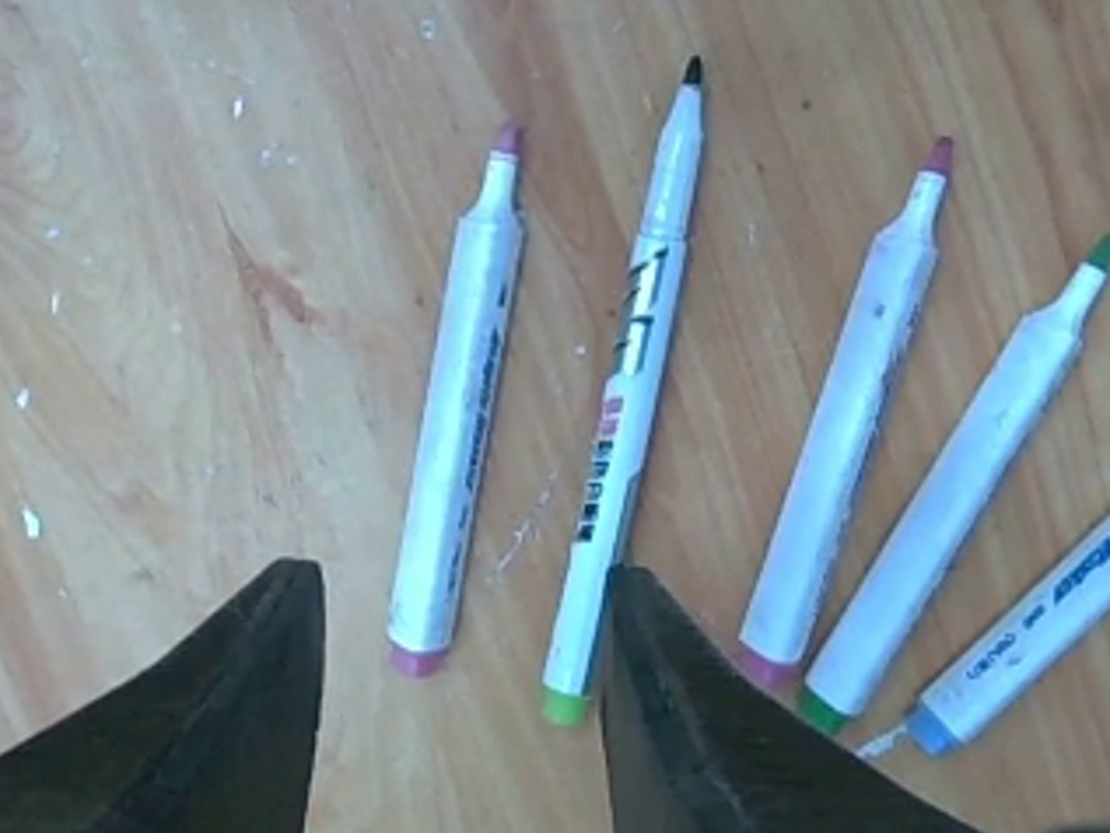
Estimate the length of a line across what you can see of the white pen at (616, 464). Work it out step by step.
Actual span ≈ 13.3 cm
Edges: (562, 724), (701, 63)
Apparent span = √((701 − 562)² + (724 − 63)²) = 675 px
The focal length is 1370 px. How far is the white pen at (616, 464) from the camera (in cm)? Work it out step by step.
Depth = focal length × actual span / apparent span = 1370 × 13.3 / 675 = 27.0 cm
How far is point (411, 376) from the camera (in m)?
0.276
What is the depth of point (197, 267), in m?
0.274
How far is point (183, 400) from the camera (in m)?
0.278
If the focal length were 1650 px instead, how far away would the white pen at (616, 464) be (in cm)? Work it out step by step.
Depth = focal length × actual span / apparent span = 1650 × 13.3 / 675 = 32.5 cm
